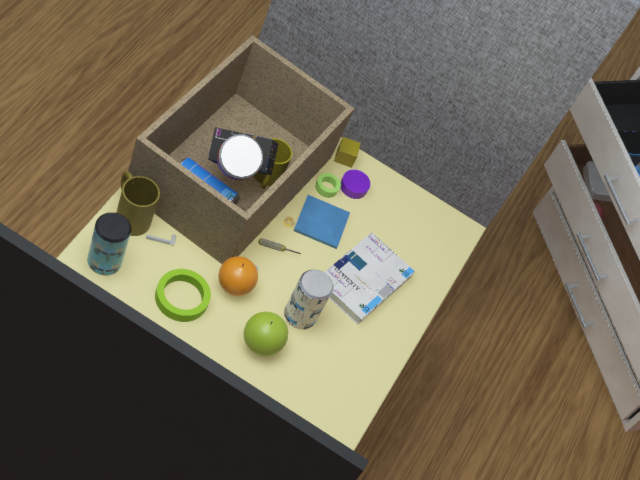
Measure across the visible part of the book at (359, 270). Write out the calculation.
Actual size ~ 12.1 cm
Endpoints: (345, 254), (385, 299)
Size in the image = sqrt((385 - 345)**2 + (299 - 254)**2) = 60 px
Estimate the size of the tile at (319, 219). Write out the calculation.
Actual size ~ 9.4 cm
Endpoints: (301, 212), (343, 230)
Size in the image = sqrt((343 - 301)**2 + (230 - 212)**2) = 46 px
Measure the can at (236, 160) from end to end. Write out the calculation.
Actual size ~ 8.9 cm
Endpoints: (224, 174), (256, 141)
Size in the image = sqrt((256 - 224)**2 + (174 - 141)**2) = 46 px
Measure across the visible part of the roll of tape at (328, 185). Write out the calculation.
Actual size ~ 5.0 cm
Endpoints: (317, 180), (338, 190)
Size in the image = sqrt((338 - 317)**2 + (190 - 180)**2) = 23 px
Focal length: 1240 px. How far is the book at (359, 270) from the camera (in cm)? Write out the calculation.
Depth = focal length * actual size / size in the image = 1240 * 12.1 / 60 = 250.1 cm
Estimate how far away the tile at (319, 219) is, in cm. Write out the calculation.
Depth = focal length * actual size / size in the image = 1240 * 9.4 / 46 = 253.4 cm
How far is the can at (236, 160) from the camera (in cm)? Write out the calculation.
Depth = focal length * actual size / size in the image = 1240 * 8.9 / 46 = 239.9 cm
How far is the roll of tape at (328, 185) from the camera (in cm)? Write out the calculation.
Depth = focal length * actual size / size in the image = 1240 * 5.0 / 23 = 269.6 cm
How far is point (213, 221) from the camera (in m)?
2.35
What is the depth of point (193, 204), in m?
2.35
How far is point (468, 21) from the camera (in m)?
2.55
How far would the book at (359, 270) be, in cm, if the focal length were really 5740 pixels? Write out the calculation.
Depth = focal length * actual size / size in the image = 5740 * 12.1 / 60 = 1157.6 cm
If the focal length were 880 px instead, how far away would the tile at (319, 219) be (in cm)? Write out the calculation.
Depth = focal length * actual size / size in the image = 880 * 9.4 / 46 = 179.8 cm
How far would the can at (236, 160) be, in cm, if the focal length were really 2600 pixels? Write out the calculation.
Depth = focal length * actual size / size in the image = 2600 * 8.9 / 46 = 503.0 cm
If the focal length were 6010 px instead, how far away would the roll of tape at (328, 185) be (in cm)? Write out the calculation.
Depth = focal length * actual size / size in the image = 6010 * 5.0 / 23 = 1306.5 cm
